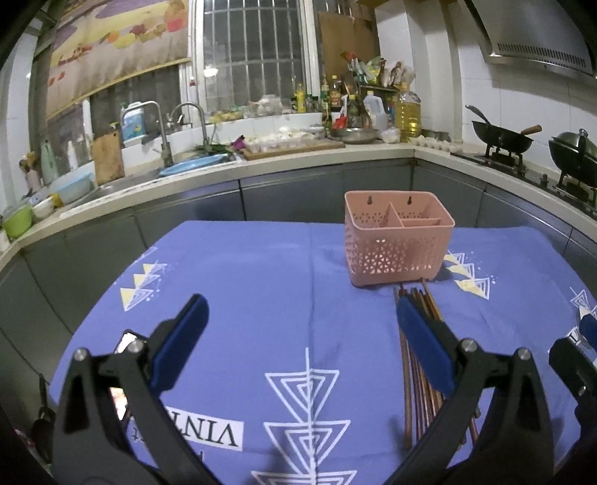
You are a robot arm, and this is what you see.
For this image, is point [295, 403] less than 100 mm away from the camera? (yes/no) no
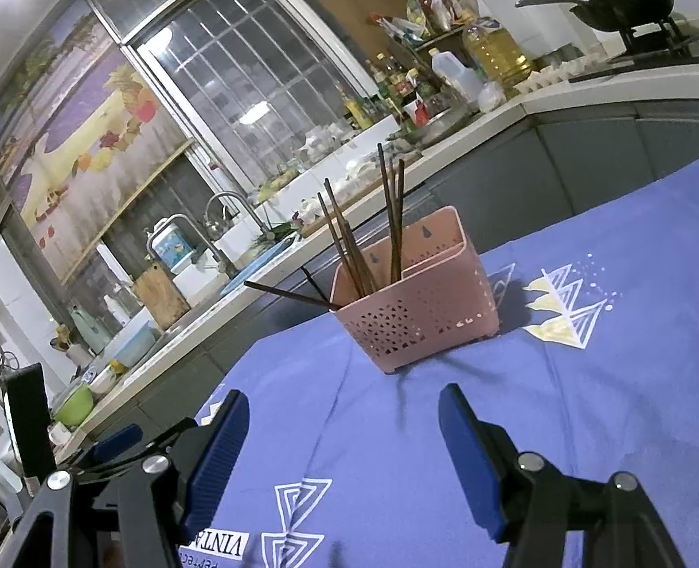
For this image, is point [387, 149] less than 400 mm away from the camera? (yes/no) no
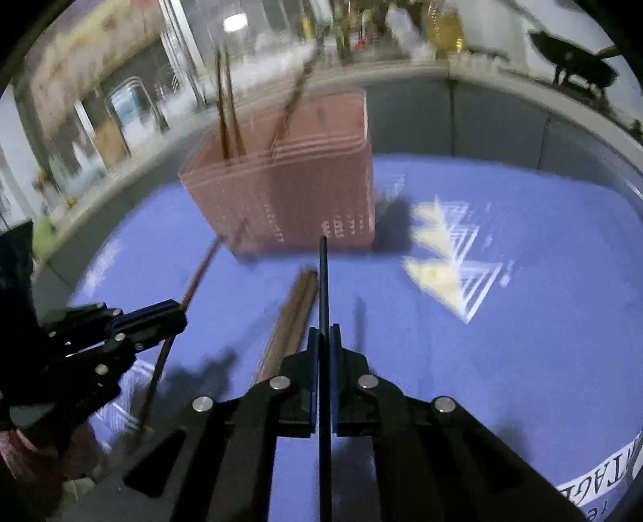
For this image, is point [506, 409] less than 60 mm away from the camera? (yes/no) no
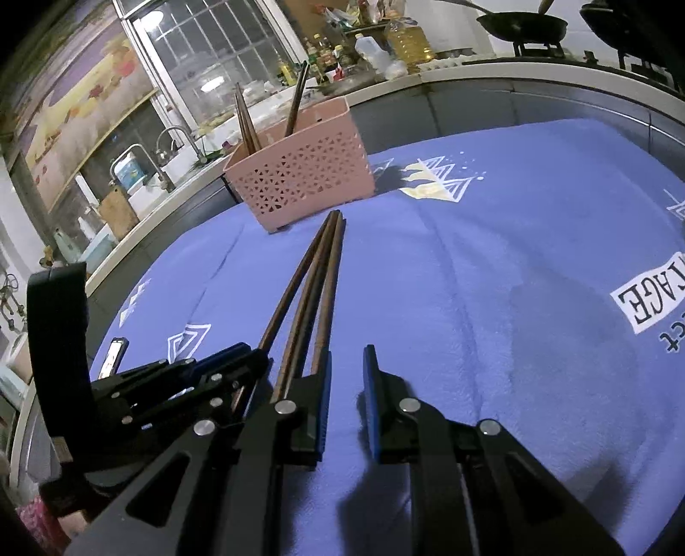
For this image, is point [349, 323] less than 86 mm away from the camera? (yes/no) no
